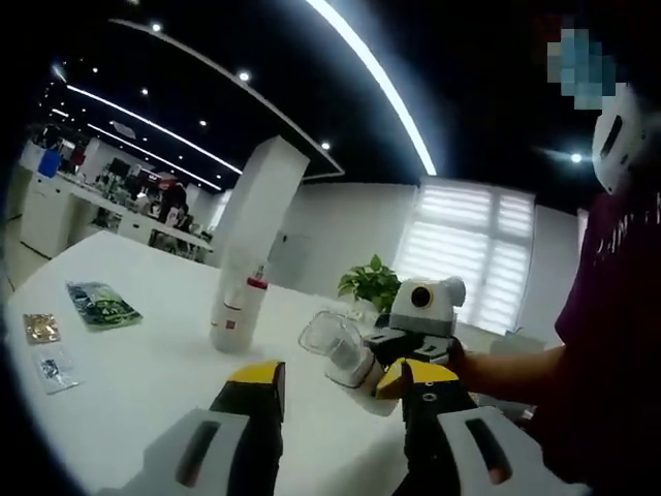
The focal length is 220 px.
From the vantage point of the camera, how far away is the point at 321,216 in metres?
3.404

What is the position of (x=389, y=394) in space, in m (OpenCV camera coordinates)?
(0.032, 0.085, 0.120)

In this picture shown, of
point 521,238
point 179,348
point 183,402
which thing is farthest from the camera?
point 521,238

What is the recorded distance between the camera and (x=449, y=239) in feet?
7.724

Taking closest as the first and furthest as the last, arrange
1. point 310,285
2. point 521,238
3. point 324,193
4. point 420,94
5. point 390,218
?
point 420,94, point 521,238, point 390,218, point 310,285, point 324,193

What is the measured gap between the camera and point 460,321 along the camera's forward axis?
2048 millimetres

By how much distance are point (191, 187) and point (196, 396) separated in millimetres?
5926

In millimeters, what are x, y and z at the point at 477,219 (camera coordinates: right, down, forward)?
(1642, -507, 2205)

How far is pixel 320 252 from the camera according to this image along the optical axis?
320.1 centimetres

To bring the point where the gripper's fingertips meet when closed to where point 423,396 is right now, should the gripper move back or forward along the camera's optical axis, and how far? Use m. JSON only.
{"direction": "back", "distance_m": 0.052}

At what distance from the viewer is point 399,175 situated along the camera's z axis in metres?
2.876

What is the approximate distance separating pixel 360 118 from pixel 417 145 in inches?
29.36

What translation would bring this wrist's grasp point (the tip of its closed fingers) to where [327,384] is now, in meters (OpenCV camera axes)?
(-0.018, 0.156, 0.203)

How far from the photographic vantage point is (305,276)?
321.5 centimetres

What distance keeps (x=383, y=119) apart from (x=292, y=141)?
1496 millimetres

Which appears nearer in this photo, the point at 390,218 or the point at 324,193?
the point at 390,218

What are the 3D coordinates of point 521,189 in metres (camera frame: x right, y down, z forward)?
(2.271, -0.910, 1.925)

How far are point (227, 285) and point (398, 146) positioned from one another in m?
2.693

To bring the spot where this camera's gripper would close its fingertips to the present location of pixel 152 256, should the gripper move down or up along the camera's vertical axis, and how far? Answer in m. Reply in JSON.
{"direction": "up", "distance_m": 0.070}

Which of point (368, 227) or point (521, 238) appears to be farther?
point (368, 227)

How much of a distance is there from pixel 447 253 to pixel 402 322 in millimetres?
2394

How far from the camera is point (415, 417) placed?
0.064 metres

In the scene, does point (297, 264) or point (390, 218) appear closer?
point (390, 218)

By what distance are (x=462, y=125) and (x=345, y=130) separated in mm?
1434

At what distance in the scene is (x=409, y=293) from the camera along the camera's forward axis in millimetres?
248

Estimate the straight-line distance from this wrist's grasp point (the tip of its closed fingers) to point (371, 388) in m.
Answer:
0.039

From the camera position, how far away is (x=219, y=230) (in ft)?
8.982
